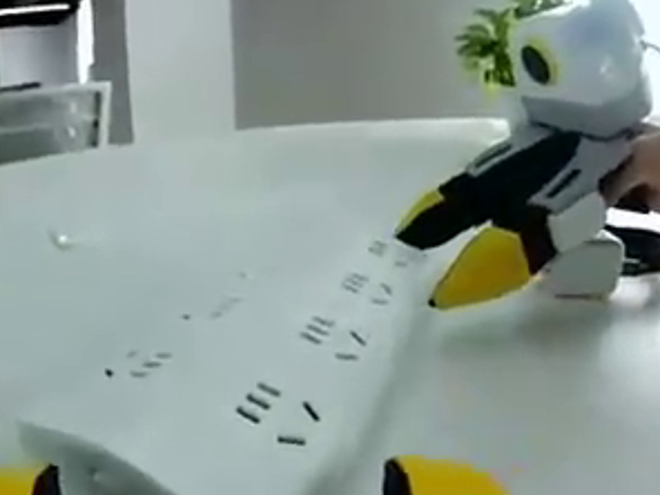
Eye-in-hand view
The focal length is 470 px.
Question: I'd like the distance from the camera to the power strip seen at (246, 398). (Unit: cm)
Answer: 12.7

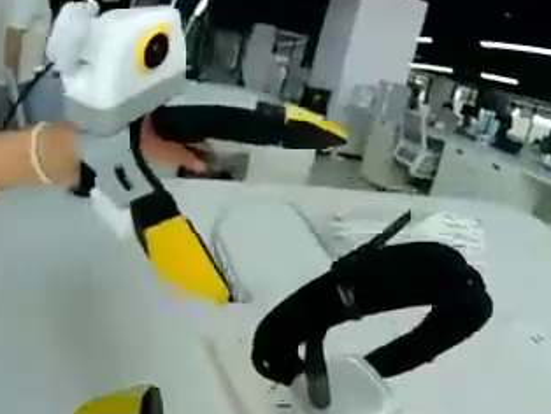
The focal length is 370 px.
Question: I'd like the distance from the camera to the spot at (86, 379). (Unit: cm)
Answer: 20.0

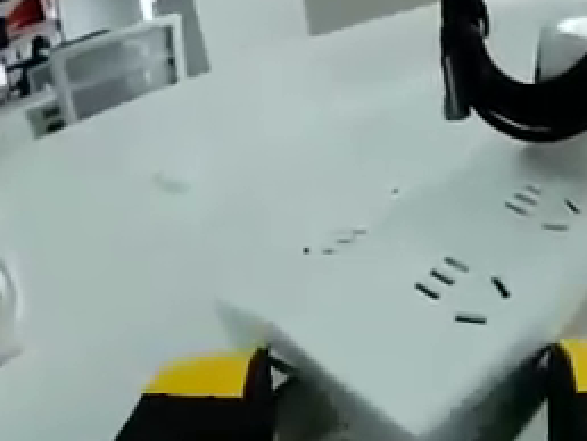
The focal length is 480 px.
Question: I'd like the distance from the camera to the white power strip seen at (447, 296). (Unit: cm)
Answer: 11.7

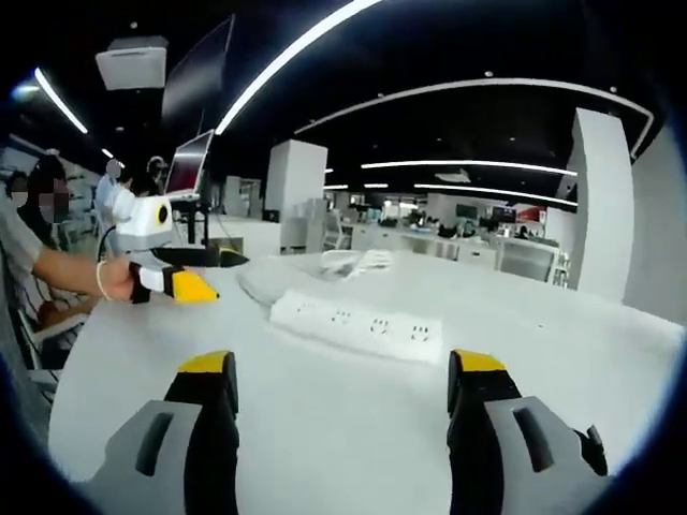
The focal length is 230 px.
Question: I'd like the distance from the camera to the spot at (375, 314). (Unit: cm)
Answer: 25.6

